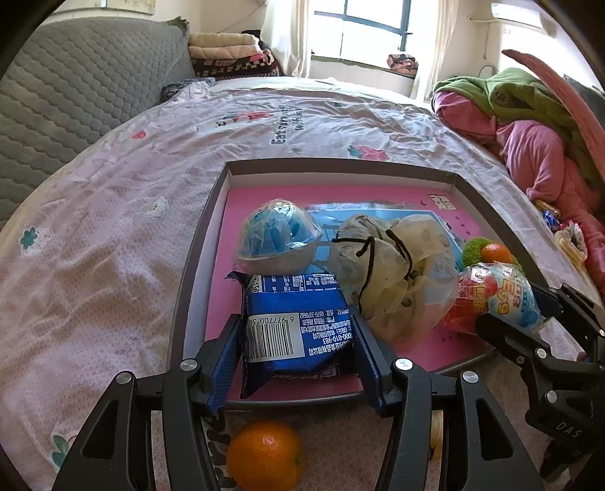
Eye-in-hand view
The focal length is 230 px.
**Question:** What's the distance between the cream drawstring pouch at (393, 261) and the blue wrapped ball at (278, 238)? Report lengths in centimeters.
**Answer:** approx 6.3 centimeters

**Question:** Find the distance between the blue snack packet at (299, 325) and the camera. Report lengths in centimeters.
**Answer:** Its depth is about 10.7 centimeters.

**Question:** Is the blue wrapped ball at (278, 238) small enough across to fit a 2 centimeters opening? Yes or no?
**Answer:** no

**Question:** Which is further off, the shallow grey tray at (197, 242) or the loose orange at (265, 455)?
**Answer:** The shallow grey tray.

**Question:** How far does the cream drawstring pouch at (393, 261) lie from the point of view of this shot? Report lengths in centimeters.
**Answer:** The cream drawstring pouch at (393, 261) sits about 12.0 centimeters away.

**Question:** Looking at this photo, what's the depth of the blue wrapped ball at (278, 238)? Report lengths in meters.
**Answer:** The blue wrapped ball at (278, 238) sits about 0.119 meters away.

